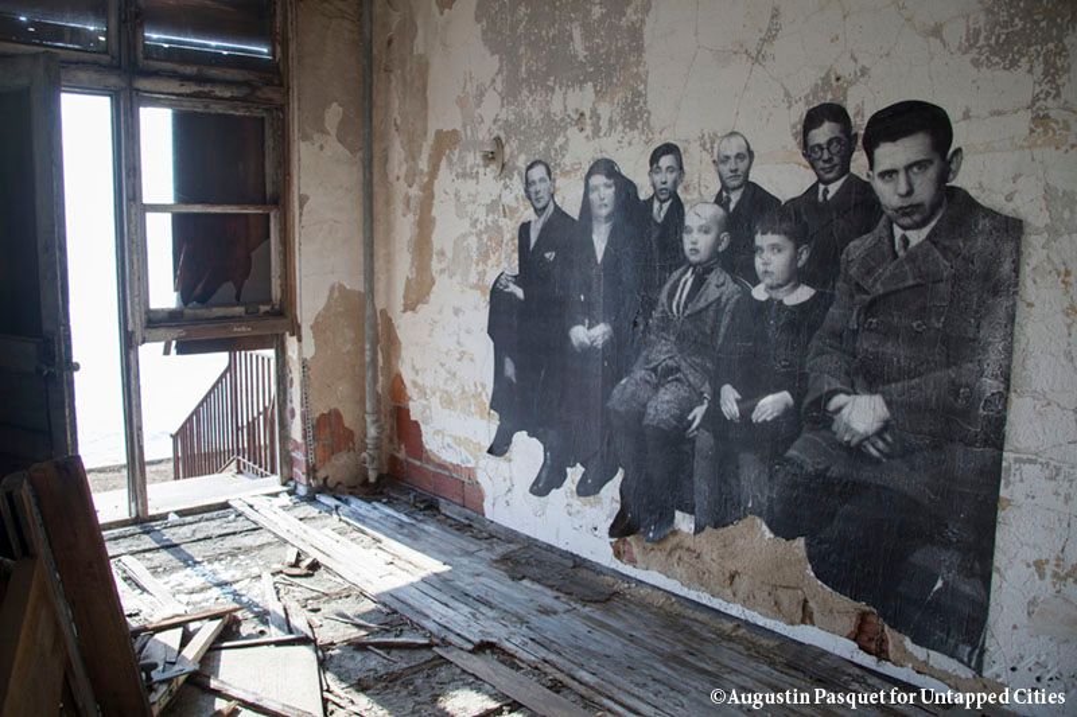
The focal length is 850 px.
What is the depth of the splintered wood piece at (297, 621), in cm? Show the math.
Opposite edges: (292, 600), (311, 640)
Real size ≈ 19.3 cm
Size in the image = √((311 - 292)² + (640 - 600)²) = 44 px
Distance = focal length × real size / size in the image = 850 × 19.3 / 44 = 372.8 cm
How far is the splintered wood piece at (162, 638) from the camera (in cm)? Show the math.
Opposite edges: (135, 642), (183, 642)
Real size ≈ 18.5 cm
Size in the image = 183 - 135 = 48 px
Distance = focal length × real size / size in the image = 850 × 18.5 / 48 = 327.6 cm
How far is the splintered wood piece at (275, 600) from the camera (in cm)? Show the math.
Opposite edges: (266, 571), (281, 635)
Real size ≈ 29.2 cm
Size in the image = √((281 - 266)² + (635 - 571)²) = 66 px
Distance = focal length × real size / size in the image = 850 × 29.2 / 66 = 376.1 cm
